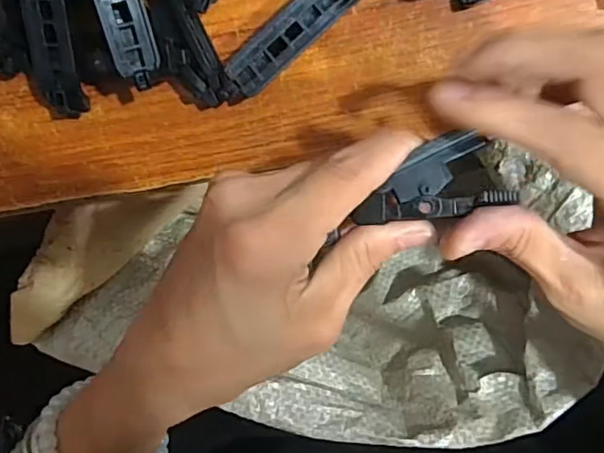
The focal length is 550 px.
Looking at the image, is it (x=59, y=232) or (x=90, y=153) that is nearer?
(x=90, y=153)

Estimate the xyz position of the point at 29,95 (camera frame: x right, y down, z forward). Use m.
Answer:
(-0.130, -0.063, 0.263)

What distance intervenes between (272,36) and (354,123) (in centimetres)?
5.3

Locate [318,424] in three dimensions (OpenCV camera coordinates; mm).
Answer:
(10, 116, 327)

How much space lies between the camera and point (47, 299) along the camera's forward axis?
34.1 centimetres

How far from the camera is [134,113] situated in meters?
0.259

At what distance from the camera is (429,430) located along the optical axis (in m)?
0.329

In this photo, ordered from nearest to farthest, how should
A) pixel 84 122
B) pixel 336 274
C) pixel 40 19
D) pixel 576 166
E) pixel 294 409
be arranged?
pixel 576 166, pixel 336 274, pixel 40 19, pixel 84 122, pixel 294 409

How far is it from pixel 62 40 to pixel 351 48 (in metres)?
0.125

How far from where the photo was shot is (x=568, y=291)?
0.186m

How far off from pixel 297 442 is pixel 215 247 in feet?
0.721

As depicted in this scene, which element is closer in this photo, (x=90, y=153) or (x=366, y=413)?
(x=90, y=153)

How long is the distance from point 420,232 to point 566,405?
0.206 meters

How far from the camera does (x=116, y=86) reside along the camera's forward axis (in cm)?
25.8

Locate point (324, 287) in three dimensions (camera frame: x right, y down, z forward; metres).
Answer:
(0.008, 0.020, 0.185)

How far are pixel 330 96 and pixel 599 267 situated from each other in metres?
0.131

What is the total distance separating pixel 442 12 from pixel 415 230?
0.365 feet

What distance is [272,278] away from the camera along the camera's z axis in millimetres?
162

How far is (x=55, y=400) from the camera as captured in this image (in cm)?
24.7

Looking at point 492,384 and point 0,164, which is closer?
point 0,164

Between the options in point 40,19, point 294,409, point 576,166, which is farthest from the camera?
point 294,409

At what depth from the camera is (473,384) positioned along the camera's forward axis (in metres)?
0.350

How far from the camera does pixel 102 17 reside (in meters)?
0.216
